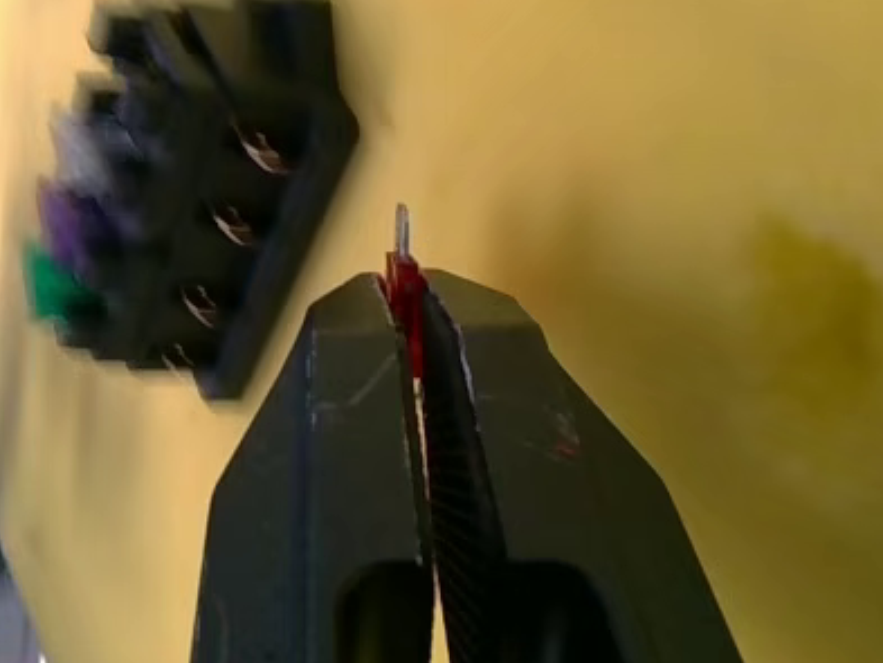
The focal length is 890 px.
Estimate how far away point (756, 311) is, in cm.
8.5
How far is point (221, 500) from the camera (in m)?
0.067
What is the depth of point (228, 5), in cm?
16.5
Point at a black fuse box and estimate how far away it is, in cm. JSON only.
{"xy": [221, 126], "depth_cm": 15.0}
